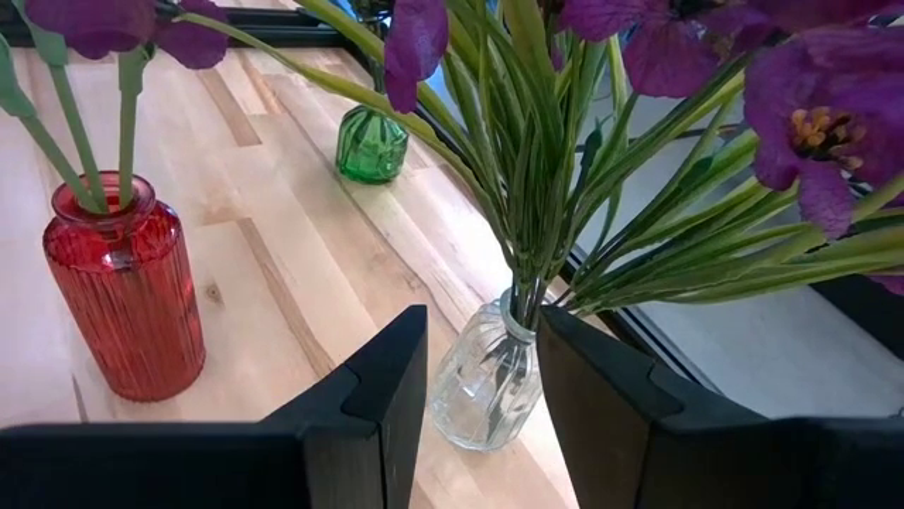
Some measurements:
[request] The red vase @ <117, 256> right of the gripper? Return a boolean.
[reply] false
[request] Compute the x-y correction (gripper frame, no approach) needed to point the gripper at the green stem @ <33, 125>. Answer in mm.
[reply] Shift 151 millimetres left and 41 millimetres up.
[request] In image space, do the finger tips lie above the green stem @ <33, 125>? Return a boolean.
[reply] False.
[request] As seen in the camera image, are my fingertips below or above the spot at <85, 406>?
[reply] The fingertips appear above the spot at <85, 406> in the camera image.
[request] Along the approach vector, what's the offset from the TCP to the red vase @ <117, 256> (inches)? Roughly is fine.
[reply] 3 inches forward.
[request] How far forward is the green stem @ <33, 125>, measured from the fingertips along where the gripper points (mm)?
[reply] It's 62 millimetres.
